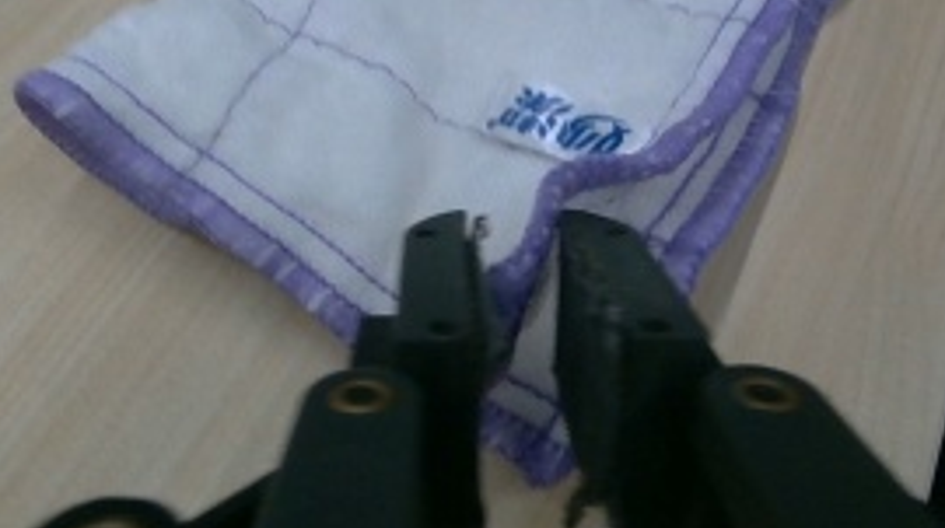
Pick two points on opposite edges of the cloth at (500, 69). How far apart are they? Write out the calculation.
Real size ≈ 14.9 cm
Edge pixels: (43, 69), (799, 69)
Size in the image = 799 - 43 = 756 px
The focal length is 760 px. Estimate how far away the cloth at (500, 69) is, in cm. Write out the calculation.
Distance from the camera = focal length · real size / size in the image = 760 · 14.9 / 756 = 15.0 cm
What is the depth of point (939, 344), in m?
0.127
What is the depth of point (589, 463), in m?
0.083
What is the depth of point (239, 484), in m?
0.125
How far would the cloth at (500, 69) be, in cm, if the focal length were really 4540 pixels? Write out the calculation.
Distance from the camera = focal length · real size / size in the image = 4540 · 14.9 / 756 = 89.5 cm
